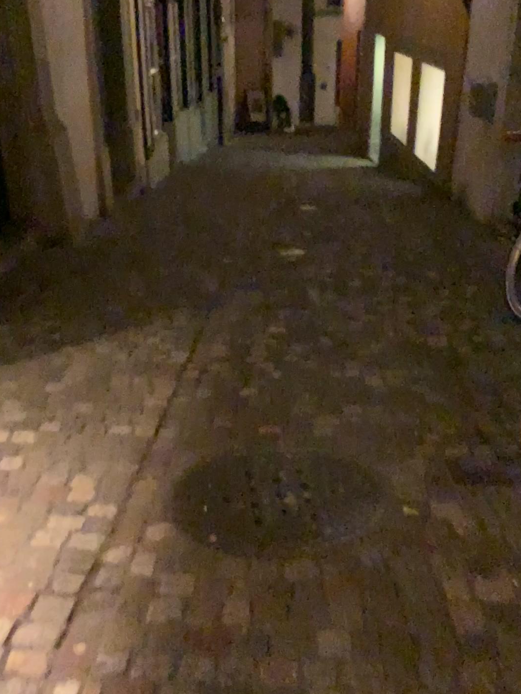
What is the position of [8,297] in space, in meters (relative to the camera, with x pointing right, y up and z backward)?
(-1.47, 0.29, -4.63)

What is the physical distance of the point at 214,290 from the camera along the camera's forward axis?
4.75 metres

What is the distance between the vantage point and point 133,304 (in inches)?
177

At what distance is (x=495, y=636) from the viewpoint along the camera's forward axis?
6.01ft

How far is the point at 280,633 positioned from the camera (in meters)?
1.88

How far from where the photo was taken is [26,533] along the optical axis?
2.29 m

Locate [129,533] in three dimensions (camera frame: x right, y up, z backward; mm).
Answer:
(-384, -548, -2312)

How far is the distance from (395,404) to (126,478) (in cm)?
115

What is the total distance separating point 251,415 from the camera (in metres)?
3.12

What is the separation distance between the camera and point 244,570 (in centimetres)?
213

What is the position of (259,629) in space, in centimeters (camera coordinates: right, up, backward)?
(0, -68, -190)

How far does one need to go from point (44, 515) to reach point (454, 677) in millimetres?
1297

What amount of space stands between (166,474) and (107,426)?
0.45 m

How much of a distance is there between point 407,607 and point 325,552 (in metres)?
0.33

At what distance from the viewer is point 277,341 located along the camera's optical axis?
12.8 feet

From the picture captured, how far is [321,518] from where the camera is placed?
7.85ft
